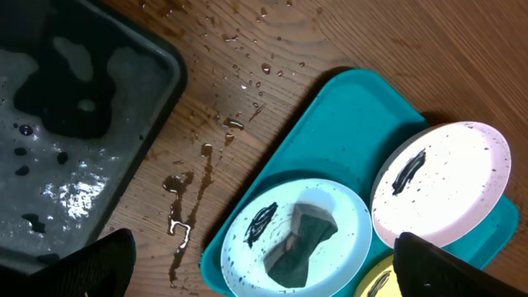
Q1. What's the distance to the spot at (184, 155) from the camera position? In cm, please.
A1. 27.0 centimeters.

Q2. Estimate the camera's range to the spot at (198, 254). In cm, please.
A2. 31.0 centimeters.

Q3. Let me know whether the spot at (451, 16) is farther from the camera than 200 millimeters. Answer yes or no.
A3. Yes.

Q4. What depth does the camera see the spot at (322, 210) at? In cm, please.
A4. 31.9 centimeters.

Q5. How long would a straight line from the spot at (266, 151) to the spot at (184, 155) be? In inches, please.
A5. 3.4 inches.

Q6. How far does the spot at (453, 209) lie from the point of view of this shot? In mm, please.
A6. 362 millimeters.

